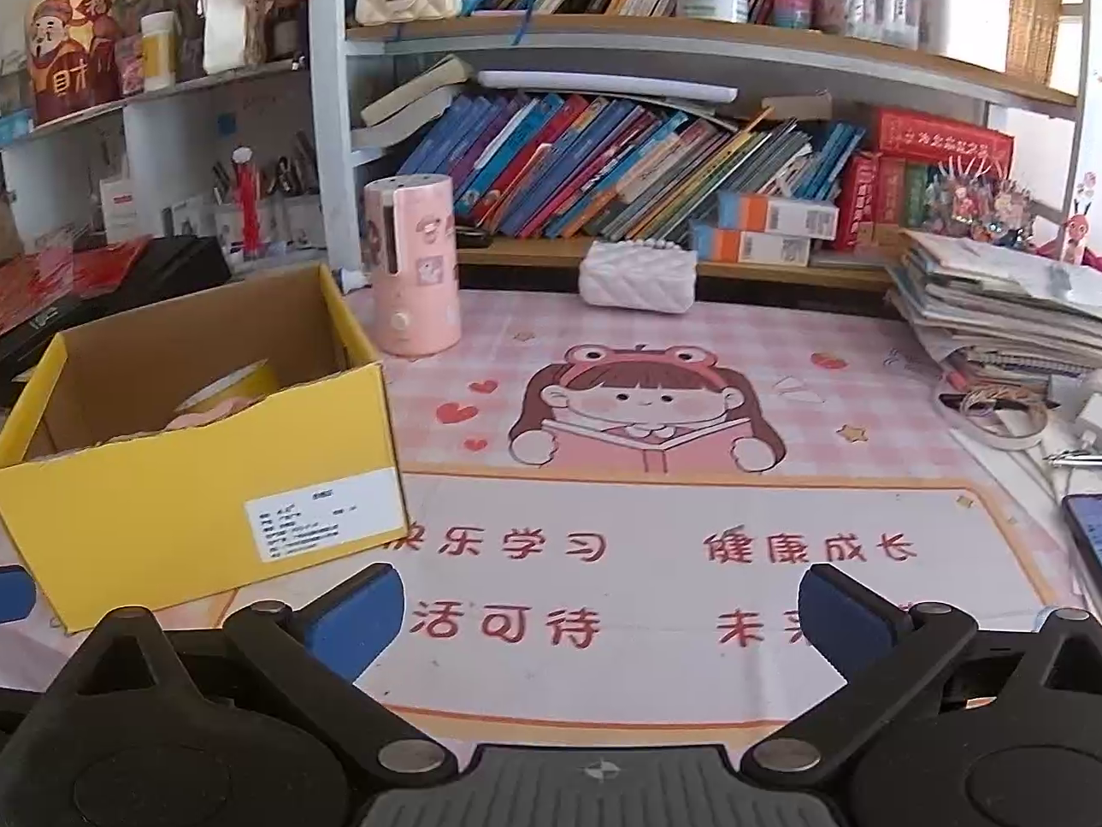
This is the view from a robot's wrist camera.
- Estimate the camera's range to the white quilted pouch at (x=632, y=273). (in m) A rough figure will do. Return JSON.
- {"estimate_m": 0.65}
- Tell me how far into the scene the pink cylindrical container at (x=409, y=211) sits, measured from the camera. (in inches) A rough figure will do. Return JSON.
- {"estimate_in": 20}
